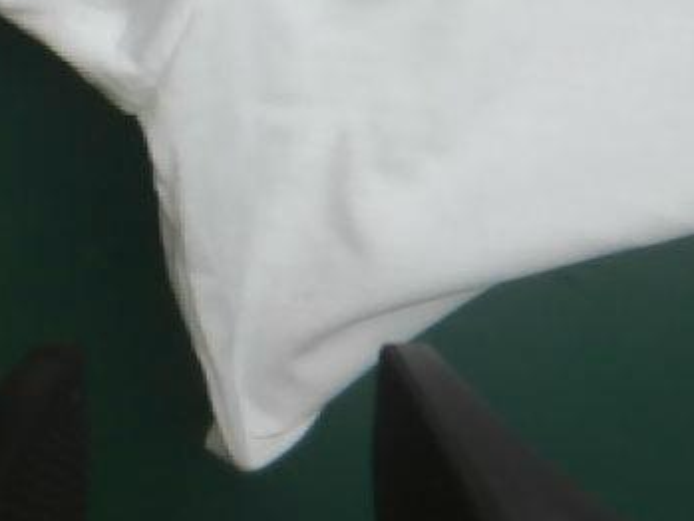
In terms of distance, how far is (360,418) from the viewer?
242 millimetres

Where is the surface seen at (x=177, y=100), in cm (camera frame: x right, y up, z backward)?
(-3.2, 3.1, -18.6)

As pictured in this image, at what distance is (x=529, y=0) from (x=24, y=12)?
4.46 inches

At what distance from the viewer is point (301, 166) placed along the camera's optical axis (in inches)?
8.60

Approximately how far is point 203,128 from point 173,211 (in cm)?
1.8

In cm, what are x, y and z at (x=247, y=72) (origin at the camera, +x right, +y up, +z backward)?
(-2.1, 4.0, -20.3)

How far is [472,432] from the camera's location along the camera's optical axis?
0.322ft

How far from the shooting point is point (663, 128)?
0.768ft

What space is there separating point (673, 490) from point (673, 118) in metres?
0.090

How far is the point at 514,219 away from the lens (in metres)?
0.232

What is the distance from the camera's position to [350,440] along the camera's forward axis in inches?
9.57

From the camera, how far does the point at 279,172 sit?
21.4cm

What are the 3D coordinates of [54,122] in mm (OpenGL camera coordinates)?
(-67, 32, -219)

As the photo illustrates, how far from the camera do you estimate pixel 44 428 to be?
0.095 metres

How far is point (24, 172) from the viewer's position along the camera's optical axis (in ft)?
0.722

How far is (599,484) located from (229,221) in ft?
0.381

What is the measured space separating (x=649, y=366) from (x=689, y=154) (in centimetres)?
5.2

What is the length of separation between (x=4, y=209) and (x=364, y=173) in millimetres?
84
